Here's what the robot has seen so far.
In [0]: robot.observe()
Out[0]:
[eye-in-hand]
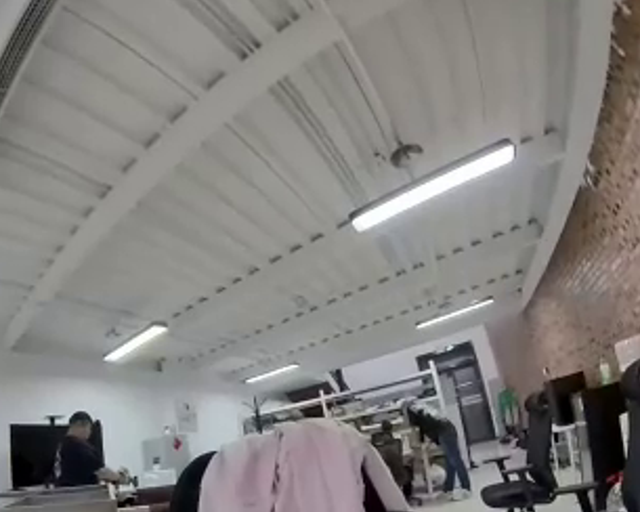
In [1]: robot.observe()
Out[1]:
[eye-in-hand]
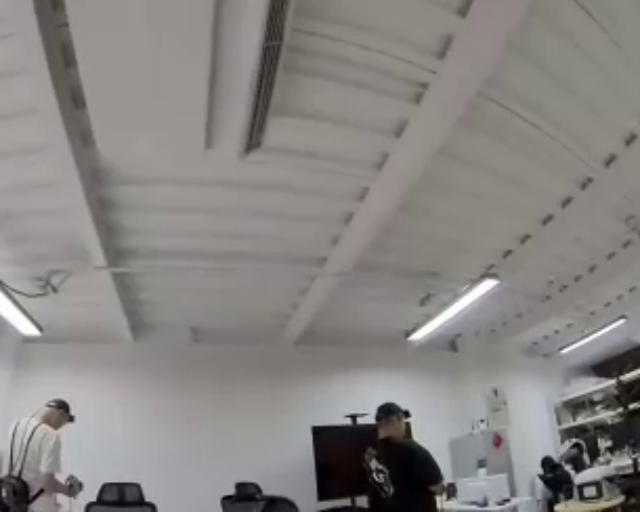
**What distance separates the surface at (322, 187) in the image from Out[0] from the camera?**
2.68 metres

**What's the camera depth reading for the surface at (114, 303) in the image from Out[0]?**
3.03 metres

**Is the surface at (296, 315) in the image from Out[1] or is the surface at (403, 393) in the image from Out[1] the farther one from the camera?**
the surface at (403, 393) in the image from Out[1]

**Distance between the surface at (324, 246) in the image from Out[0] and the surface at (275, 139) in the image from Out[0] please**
1.34 metres

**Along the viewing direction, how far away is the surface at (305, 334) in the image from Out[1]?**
3.88 metres

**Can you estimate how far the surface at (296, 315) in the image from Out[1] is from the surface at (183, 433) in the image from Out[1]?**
1.77 metres

